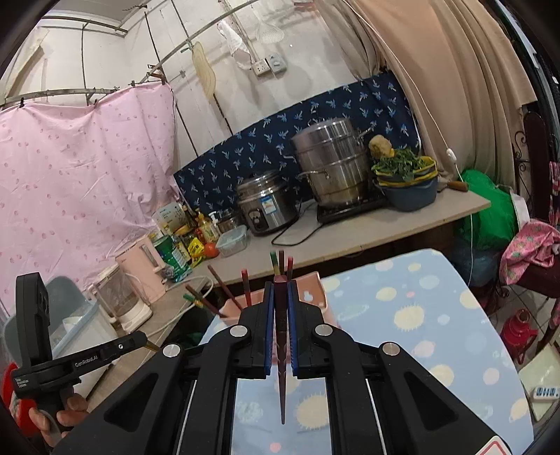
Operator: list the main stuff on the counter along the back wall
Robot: steamer pot, rice cooker, bowl of greens, bottles
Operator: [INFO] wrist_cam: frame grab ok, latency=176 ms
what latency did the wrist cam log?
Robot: 176 ms
Operator: Give the depth of the pink holder at (x=311, y=290) relative to the camera. A rough figure will do. Answer in a sentence.
Robot: The pink holder at (x=311, y=290) is at a depth of 15 inches.
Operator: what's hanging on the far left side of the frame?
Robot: a pink curtain
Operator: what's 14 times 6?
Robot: 14 times 6 is 84.
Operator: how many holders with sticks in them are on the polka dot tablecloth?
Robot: There is one holder with sticks in it.
